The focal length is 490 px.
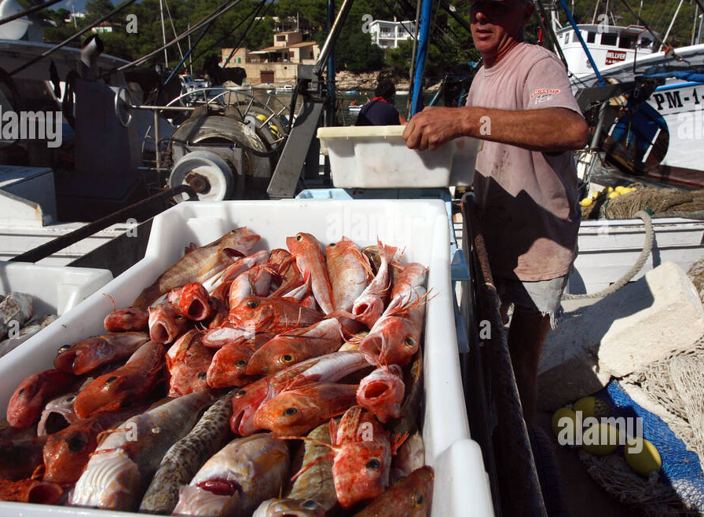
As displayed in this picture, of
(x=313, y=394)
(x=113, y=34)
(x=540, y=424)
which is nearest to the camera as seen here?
(x=313, y=394)

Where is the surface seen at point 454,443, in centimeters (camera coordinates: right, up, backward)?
(26, -46, -120)

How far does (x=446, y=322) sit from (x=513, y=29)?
1.89m

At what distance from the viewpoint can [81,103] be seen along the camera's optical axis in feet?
27.2

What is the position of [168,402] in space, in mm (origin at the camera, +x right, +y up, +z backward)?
(-659, -519, -1769)

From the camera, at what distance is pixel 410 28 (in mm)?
10823

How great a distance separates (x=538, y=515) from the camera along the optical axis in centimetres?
100

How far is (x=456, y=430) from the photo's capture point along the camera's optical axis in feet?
4.21

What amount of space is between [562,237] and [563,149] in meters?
0.73

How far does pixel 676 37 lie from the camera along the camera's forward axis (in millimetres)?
43986

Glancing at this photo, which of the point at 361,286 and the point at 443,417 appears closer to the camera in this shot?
the point at 443,417

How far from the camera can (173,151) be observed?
6958mm

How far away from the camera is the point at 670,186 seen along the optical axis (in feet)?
29.1

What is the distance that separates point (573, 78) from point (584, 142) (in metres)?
9.03

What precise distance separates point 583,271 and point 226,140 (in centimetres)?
505

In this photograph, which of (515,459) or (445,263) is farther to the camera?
(445,263)

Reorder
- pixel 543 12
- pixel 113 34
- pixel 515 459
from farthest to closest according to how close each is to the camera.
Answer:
pixel 113 34 > pixel 543 12 > pixel 515 459

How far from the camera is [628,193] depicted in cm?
754

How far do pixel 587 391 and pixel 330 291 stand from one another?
3.13 metres

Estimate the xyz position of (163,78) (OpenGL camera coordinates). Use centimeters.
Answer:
(-381, 365, -1008)

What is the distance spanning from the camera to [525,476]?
111cm

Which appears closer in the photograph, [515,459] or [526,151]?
[515,459]

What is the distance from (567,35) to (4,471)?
78.5 ft
